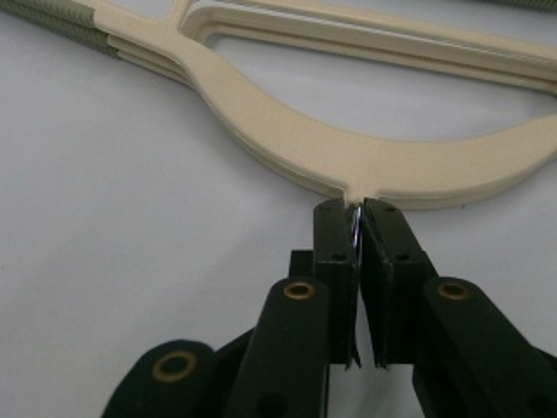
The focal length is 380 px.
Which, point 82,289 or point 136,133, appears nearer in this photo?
point 82,289

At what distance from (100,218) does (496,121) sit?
0.466 feet

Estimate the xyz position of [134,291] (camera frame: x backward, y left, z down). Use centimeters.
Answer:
(-11.2, 4.1, 2.4)

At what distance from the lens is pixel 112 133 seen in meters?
0.137

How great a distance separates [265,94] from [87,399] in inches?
3.80

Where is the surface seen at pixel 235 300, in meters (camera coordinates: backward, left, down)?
(-0.110, 0.012, 0.026)

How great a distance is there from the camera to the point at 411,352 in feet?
0.235

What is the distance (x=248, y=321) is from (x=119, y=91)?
0.098 m

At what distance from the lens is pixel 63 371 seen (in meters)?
0.104

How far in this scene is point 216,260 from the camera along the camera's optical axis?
11.5 centimetres

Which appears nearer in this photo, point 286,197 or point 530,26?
point 286,197

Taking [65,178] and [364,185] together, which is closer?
[364,185]

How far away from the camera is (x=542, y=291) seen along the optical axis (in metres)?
0.107

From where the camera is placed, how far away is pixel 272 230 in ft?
0.389

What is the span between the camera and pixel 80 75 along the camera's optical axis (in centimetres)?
14.9

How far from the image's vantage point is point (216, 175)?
128 millimetres

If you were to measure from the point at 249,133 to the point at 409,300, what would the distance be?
7.0 centimetres

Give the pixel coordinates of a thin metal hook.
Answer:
[357,229]
